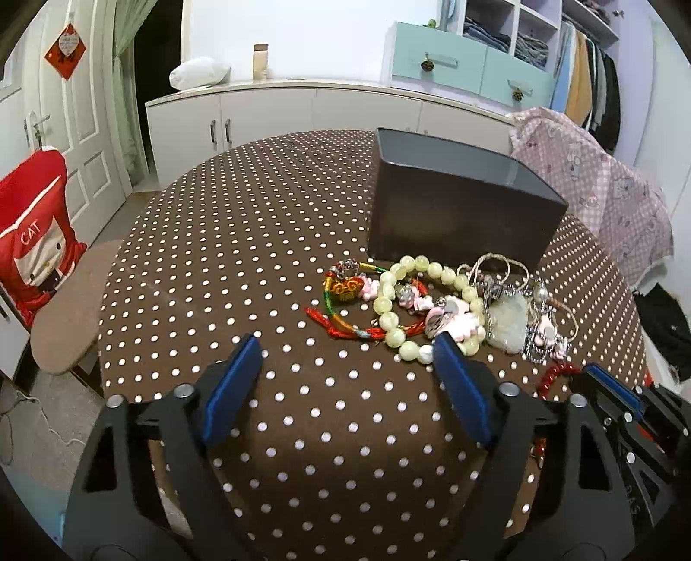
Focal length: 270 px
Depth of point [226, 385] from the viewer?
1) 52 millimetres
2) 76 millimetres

2)

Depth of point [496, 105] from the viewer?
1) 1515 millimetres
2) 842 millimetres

2)

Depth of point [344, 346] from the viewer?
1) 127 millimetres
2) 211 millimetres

1)

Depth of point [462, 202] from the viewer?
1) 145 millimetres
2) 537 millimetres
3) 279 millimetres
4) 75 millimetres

1)

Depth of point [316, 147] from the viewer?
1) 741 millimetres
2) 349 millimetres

2)

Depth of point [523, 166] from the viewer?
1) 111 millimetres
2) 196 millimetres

2)

